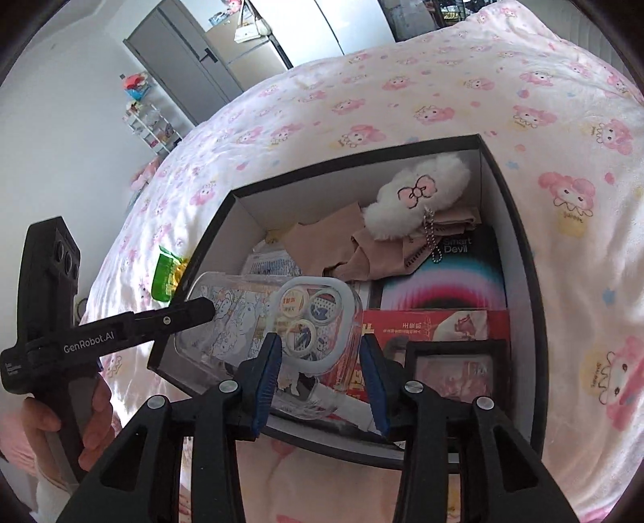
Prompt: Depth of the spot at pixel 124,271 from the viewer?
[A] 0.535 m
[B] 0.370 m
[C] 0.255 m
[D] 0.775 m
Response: A

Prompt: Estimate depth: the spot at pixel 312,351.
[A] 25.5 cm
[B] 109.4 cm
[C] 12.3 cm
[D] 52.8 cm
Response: C

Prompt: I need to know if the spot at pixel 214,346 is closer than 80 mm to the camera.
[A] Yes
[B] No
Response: B

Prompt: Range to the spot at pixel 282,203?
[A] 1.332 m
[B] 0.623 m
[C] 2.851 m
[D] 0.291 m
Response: D

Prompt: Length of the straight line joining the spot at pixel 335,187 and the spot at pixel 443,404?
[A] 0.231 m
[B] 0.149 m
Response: A

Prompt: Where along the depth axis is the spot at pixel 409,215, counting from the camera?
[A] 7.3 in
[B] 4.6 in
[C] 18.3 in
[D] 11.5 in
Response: A

